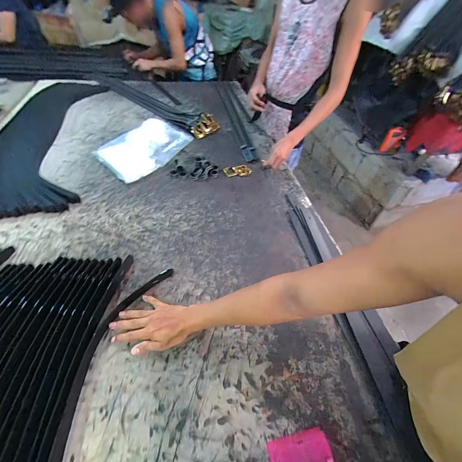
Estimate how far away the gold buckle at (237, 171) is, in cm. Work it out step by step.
Edge pixels: (224, 174), (251, 169)
Actual size ≈ 11.0 cm
Apparent size = √((251 − 224)² + (174 − 169)²) = 27 px
Focal length ≈ 240 px
Distance = focal length × actual size ÷ apparent size = 240 × 11.0 ÷ 27 = 97.8 cm
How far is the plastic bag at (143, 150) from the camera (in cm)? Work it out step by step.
Edge pixels: (109, 169), (179, 129)
Actual size ≈ 31.5 cm
Apparent size = √((179 − 109)² + (169 − 129)²) = 81 px
Distance = focal length × actual size ÷ apparent size = 240 × 31.5 ÷ 81 = 93.3 cm
